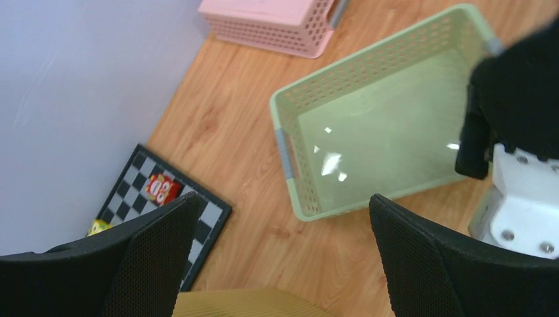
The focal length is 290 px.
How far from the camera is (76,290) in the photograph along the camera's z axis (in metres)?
0.062

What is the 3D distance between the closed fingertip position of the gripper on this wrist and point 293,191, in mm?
247

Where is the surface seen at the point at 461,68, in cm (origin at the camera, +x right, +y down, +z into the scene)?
(26.4, -13.8, 42.0)

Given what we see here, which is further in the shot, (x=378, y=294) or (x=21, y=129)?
(x=21, y=129)

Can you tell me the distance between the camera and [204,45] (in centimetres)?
68.5

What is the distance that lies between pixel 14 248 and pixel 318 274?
1.908 feet

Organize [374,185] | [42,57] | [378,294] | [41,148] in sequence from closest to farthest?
[378,294] → [374,185] → [42,57] → [41,148]

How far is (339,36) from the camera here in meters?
0.530

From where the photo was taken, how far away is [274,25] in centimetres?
50.4

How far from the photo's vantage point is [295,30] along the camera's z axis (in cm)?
48.8

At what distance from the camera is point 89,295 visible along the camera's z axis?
0.218 feet

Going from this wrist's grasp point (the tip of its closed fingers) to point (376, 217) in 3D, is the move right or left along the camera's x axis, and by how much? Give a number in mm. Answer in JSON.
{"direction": "right", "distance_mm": 45}

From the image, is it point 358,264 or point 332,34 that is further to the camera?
point 332,34

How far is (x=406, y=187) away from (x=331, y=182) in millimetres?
112

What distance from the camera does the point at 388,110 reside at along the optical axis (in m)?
0.450

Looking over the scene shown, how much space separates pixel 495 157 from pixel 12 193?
2.335 ft

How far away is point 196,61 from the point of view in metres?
0.682

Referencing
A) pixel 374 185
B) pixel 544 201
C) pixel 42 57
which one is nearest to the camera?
pixel 544 201

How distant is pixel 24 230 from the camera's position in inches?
21.39

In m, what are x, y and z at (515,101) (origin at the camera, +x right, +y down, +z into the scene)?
(0.103, -0.027, 0.125)

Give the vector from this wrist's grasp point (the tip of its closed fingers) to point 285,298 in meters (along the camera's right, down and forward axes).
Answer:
(0.002, 0.172, 0.245)

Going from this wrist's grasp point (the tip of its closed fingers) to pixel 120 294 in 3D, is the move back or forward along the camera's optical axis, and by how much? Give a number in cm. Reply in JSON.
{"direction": "back", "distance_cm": 7.1}

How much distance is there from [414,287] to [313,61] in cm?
49.9

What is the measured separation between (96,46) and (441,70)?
603 mm

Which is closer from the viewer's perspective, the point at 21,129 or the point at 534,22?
the point at 534,22

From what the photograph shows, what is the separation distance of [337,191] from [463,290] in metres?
0.382

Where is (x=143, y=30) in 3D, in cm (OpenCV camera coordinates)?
(-28.9, -26.8, 57.8)
